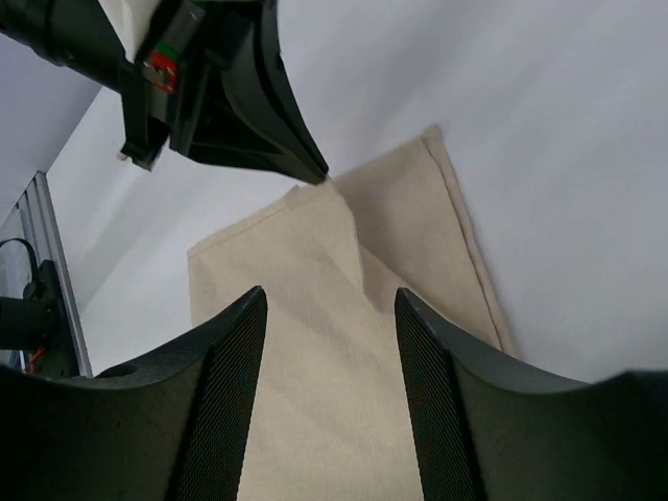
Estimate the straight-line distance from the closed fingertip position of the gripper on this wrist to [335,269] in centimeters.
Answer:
15.1

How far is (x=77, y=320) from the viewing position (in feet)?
1.602

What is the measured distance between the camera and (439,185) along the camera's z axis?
27.0cm

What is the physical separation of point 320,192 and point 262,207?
0.067 metres

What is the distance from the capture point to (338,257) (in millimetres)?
300

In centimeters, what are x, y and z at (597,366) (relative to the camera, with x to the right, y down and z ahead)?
(13.0, 5.8, 20.0)

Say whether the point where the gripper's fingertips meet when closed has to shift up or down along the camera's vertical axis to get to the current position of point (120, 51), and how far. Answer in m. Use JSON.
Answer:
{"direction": "up", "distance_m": 0.094}

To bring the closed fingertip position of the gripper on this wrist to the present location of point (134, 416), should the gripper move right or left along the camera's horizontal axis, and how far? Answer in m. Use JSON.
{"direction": "left", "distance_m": 0.024}

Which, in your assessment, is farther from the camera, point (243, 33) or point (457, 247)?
point (457, 247)

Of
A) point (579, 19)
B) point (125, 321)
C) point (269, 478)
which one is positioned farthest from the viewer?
point (125, 321)

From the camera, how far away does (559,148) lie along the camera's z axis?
237 mm

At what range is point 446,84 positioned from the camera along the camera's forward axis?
0.289 metres

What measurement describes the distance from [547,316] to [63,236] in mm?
616

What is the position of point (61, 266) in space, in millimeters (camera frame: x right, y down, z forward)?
(-369, 22, 545)

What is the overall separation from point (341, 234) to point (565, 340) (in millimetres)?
158

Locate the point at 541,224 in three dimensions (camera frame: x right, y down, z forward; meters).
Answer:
(0.117, -0.014, 0.231)

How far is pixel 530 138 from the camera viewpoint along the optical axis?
0.809 feet

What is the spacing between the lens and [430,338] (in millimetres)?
97

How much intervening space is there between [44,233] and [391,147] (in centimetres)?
56.9

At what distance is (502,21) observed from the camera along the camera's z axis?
0.912 ft

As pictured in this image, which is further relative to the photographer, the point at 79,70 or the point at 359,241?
the point at 359,241

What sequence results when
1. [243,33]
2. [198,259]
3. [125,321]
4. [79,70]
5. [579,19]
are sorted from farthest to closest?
[125,321] → [198,259] → [579,19] → [79,70] → [243,33]

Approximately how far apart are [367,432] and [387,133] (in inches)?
8.22

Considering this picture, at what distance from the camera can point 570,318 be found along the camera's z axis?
21.2cm

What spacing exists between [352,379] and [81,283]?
0.410 metres

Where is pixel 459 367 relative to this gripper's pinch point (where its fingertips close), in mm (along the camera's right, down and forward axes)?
(27, 5, -70)

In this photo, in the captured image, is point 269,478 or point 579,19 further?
point 269,478
